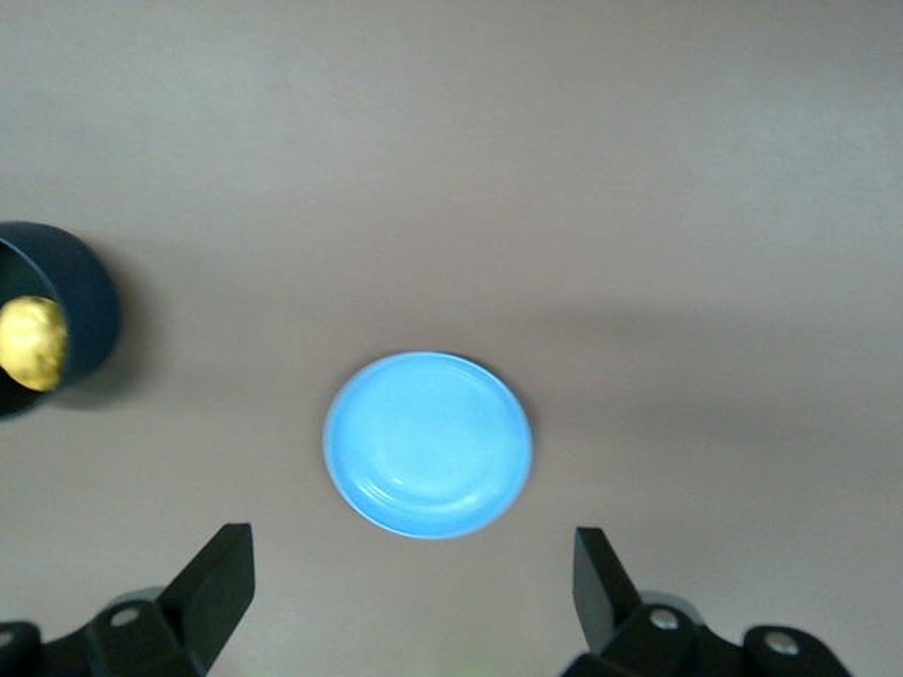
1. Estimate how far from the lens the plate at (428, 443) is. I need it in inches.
Approximately 21.5 inches
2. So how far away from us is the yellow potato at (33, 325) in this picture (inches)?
Approximately 19.1 inches
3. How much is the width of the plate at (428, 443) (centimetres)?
Approximately 20.1 centimetres
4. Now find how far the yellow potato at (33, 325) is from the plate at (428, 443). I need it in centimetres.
Approximately 37.6 centimetres
